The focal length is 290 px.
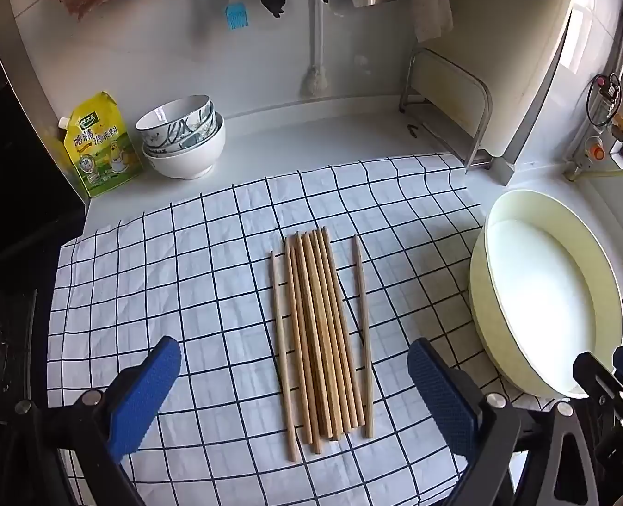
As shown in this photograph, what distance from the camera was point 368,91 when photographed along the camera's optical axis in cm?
50.1

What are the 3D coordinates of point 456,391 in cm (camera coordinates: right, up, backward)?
(4.6, -4.2, -7.2)

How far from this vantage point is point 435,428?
0.229 metres

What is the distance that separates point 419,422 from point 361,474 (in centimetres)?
7.8

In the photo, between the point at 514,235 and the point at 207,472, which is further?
the point at 514,235

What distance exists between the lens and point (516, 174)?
40.4cm

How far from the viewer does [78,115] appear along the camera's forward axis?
0.316 meters

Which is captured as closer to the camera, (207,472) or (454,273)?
(207,472)

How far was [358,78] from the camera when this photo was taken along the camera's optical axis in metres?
0.469

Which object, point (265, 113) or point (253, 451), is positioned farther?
point (265, 113)

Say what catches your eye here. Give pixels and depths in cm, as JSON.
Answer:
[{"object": "metal rack", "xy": [487, 111], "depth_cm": 33.0}, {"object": "white checked cloth", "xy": [184, 274], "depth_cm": 32.5}, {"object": "yellow pouch", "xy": [101, 148], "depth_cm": 37.1}]

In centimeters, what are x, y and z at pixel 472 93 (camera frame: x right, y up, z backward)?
(25.9, 25.2, -34.3)

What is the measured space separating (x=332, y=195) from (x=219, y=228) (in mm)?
161

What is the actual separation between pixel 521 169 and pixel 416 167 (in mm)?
233

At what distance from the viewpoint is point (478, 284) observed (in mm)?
268

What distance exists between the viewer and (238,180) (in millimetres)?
420

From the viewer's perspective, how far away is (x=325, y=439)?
0.229m

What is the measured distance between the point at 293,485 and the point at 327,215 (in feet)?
1.062
